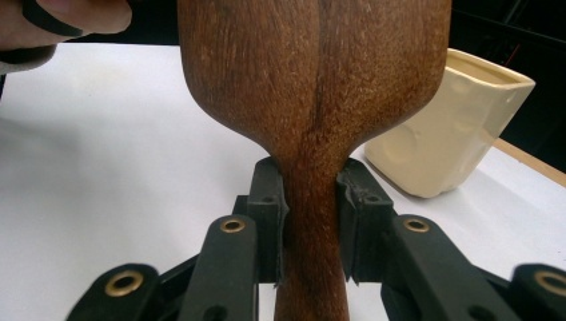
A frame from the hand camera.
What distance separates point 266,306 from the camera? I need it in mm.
159 mm.
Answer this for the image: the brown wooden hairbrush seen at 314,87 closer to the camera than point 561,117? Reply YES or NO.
YES.
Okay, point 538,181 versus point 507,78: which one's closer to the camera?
Point 507,78.
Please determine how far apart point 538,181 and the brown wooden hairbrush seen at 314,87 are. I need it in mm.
375 mm.
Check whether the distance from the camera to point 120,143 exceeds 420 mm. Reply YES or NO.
NO.
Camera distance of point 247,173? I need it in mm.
246 mm.
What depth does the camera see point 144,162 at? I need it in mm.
232 mm.
